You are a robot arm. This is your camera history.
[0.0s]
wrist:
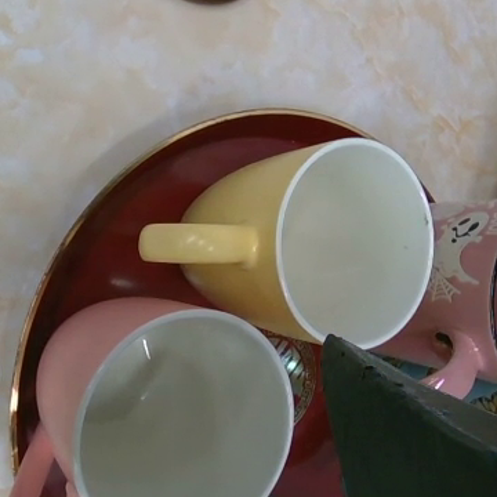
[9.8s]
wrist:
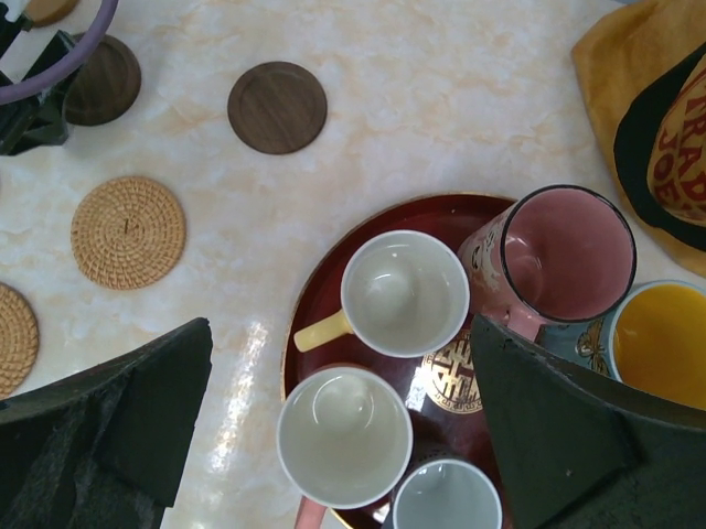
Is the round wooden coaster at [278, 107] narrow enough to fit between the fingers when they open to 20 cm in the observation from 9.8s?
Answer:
Yes.
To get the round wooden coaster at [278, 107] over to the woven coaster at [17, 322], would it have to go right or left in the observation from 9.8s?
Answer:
Left.
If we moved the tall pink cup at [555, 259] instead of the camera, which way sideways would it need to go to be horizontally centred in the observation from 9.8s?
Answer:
Left.
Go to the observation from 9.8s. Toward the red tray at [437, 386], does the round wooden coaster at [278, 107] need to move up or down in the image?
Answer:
Down.
